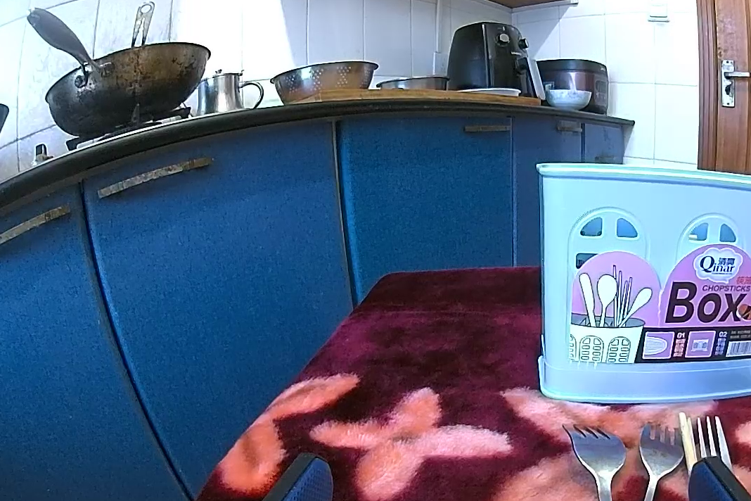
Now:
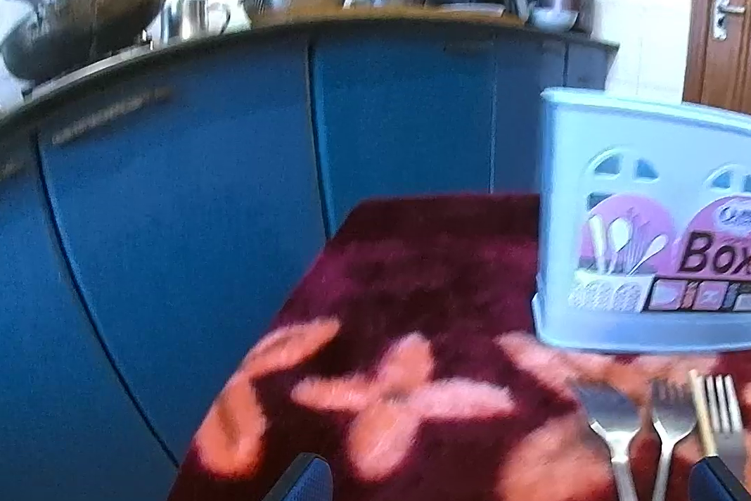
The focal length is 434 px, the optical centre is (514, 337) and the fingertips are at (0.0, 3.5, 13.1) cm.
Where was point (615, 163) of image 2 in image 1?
[598, 224]
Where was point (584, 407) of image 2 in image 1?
[575, 447]
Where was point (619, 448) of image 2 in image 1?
[605, 481]
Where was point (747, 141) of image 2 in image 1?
[721, 192]
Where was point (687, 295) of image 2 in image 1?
[677, 345]
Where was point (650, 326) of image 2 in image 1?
[645, 377]
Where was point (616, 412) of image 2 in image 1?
[603, 450]
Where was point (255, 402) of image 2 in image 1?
[277, 438]
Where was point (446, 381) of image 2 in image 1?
[451, 427]
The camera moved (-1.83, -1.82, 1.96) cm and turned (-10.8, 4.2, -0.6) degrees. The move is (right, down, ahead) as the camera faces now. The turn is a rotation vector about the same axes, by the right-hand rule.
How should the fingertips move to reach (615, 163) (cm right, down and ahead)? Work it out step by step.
In image 1: (598, 224)
Lens distortion: too large to triangulate
Estimated depth ≈ 18.9 cm
Right of the camera ≈ 4.7 cm
Down from the camera ≈ -8.2 cm
Offset = (right, down, depth) - fingertips = (4.7, -8.2, 18.9) - (0.0, 3.5, 13.1) = (4.7, -11.7, 5.8) cm
If I closed now, would that point be between the fingertips? no
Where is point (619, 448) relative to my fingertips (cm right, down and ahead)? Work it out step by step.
In image 1: (605, 481)
Lens distortion: small
With the camera's turn undone = (605, 481) rotated by (10.8, -4.2, 0.6) degrees = (568, 394)
Disparity in y = 394 - 448 = -54 px
Pixels from centre = 394 - 337 = 57 px
Depth = (focal length * move down - pixels from centre * move ahead) / disparity = (434 * (-1.82) - 57 * 1.96) / (-54) = (-789.88 - 111.72) / (-54) = -901.6 / (-54) = 16.7 cm
Right of the camera ≈ 4.2 cm
Down from the camera ≈ 4.5 cm
Offset = (right, down, depth) - fingertips = (4.2, 4.5, 16.7) - (0.0, 3.5, 13.1) = (4.2, 1.0, 3.6) cm
If I closed now, would that point be between the fingertips? no
